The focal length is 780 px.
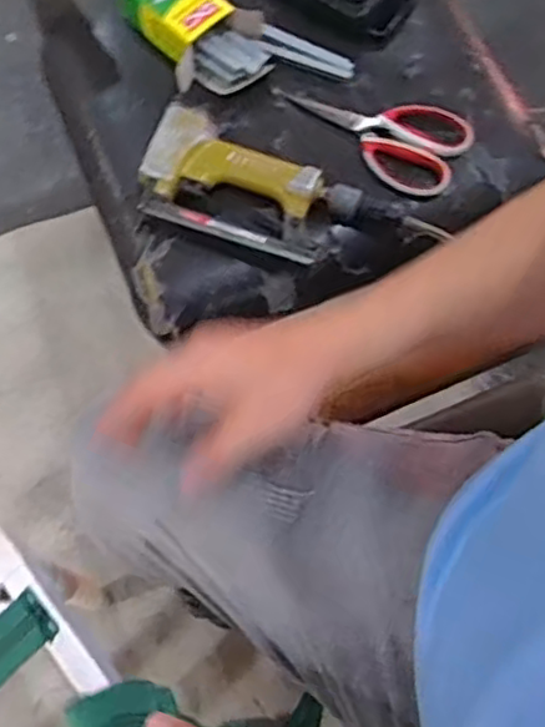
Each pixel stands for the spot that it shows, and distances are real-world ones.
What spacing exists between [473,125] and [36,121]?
857 mm

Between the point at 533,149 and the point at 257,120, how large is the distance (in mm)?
280

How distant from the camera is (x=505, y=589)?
1.253 ft

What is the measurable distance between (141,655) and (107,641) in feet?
0.178

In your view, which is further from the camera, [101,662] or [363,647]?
[101,662]

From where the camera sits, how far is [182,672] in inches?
40.87

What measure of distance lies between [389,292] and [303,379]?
8.0cm

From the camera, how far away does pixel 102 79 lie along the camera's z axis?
2.690 ft

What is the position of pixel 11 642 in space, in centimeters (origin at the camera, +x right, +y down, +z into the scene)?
(-21.9, 23.5, 65.5)

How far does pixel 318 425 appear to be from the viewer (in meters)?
0.613

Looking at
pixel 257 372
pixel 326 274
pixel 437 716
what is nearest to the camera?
pixel 437 716

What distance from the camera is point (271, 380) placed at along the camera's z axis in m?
0.519

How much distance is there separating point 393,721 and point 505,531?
216 mm

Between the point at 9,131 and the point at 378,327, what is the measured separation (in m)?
1.041

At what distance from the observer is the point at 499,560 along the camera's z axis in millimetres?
391

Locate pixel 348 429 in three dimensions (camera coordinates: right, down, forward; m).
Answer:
(0.055, 0.048, 0.570)

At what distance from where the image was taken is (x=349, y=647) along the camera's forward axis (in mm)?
540

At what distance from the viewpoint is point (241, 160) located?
29.54 inches

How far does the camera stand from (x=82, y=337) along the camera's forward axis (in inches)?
45.60

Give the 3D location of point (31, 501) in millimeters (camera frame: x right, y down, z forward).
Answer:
(-346, 199, 1111)

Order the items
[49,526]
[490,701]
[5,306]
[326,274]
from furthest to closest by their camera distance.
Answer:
[5,306], [49,526], [326,274], [490,701]

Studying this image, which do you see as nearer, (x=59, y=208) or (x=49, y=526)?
(x=49, y=526)
